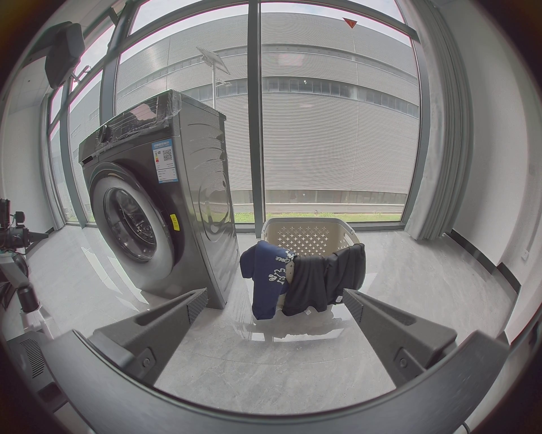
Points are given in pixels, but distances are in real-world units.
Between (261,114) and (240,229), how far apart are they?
2.965 feet

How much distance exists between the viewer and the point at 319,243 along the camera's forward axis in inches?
29.40

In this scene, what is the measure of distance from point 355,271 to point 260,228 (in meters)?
0.774

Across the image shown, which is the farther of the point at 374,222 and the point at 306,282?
the point at 374,222

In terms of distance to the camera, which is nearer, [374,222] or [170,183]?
[170,183]

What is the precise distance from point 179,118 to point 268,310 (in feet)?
2.249

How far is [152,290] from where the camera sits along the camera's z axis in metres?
0.600

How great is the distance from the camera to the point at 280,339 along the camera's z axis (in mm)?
491

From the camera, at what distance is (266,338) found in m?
0.496

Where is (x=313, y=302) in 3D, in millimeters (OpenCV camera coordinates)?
(168, 341, 525)

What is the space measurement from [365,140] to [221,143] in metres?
1.082

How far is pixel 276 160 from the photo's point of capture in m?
1.071

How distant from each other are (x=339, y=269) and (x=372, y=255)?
2.234ft

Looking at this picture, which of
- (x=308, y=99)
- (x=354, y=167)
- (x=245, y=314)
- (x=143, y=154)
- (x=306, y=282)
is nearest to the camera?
(x=143, y=154)

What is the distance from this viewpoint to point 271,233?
0.709 m

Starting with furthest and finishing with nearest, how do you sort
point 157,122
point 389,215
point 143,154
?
point 389,215, point 143,154, point 157,122

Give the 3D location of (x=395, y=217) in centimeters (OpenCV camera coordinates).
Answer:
(129.0, 0.8, 126.0)

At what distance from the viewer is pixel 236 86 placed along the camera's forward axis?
0.801 m

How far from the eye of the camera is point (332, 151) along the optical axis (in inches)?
40.45

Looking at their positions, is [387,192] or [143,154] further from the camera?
[387,192]

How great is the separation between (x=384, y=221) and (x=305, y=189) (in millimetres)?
913

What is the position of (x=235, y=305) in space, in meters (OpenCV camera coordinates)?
(-0.178, 0.431, 0.642)

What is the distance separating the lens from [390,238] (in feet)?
3.578
